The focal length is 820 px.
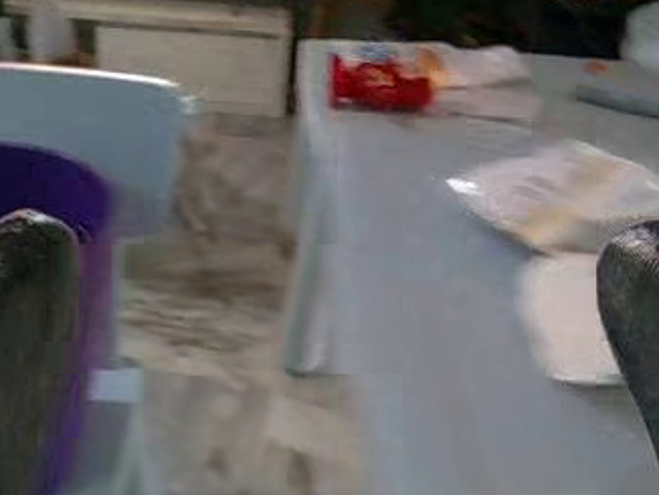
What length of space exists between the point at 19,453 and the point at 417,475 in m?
0.228

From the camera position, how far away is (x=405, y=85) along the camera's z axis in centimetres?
131.2

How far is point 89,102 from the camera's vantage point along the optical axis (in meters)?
0.889

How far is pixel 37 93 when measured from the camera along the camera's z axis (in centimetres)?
88.4

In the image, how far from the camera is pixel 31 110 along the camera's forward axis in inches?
35.01

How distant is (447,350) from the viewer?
35.3 centimetres

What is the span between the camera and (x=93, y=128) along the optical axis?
35.39 inches

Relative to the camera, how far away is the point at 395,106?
1.334 meters

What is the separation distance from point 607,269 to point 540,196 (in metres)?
0.344

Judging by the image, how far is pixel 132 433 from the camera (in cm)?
91.3

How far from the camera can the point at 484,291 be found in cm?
39.6

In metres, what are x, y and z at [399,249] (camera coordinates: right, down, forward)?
(0.035, 0.000, 0.423)

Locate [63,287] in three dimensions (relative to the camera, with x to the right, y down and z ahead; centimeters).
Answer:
(-3.1, 0.5, 9.4)

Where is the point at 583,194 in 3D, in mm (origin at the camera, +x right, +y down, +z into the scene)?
(130, -28, 433)
